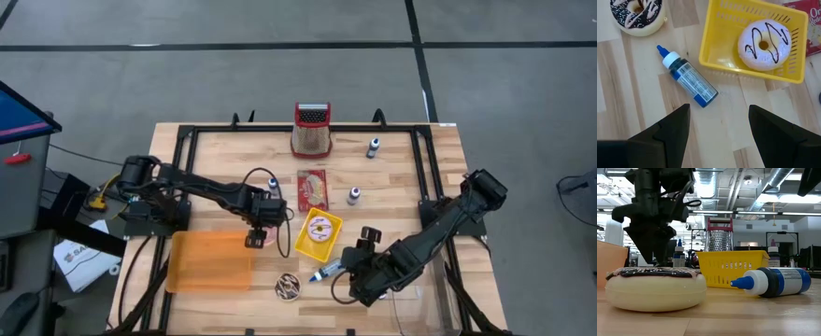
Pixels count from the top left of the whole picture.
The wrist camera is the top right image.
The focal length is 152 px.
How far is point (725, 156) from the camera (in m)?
0.25
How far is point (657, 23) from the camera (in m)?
0.24
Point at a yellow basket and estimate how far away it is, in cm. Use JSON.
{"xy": [720, 44], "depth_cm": 26.9}
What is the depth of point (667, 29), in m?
0.26
